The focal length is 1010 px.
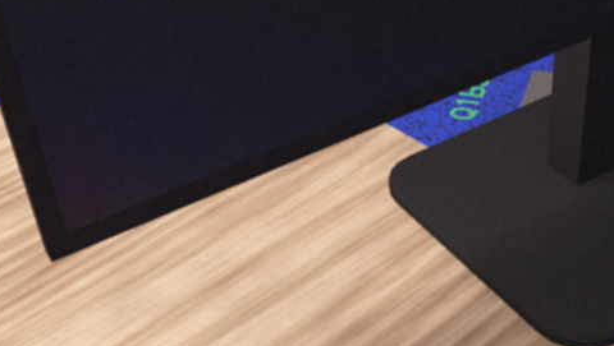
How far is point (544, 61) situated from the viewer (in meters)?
0.676

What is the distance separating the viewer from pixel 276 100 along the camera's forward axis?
0.403 meters

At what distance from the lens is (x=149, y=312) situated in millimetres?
520

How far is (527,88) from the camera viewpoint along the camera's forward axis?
25.70 inches

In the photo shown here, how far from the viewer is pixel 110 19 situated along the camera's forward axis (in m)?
0.346

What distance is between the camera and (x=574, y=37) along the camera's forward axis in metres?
0.477

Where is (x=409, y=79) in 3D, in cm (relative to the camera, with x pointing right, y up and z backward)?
(4.4, 4.0, -43.5)

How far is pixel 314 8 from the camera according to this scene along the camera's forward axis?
1.275 feet

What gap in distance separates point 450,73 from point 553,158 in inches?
5.71

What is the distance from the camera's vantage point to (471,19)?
43.5 cm

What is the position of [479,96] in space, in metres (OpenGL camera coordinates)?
(0.111, 0.049, -0.650)

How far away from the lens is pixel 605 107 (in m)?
0.533

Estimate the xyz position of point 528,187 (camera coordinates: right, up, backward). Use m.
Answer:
(0.122, -0.008, -0.559)
